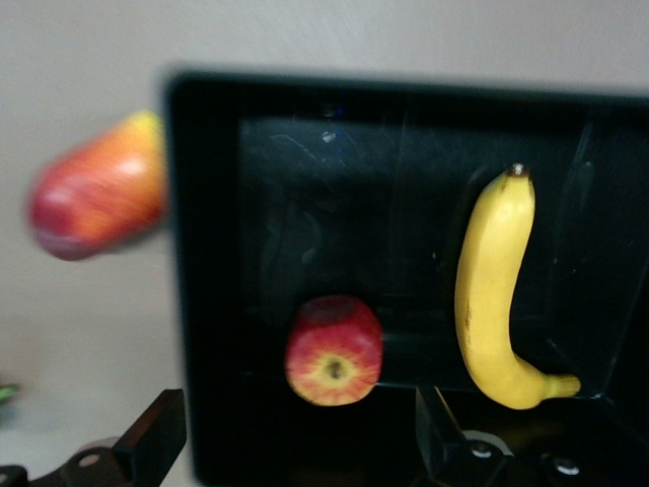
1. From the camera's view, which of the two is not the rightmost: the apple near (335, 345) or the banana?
The apple.
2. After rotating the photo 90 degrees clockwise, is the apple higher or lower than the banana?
Higher.
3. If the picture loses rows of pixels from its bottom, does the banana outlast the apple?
Yes.
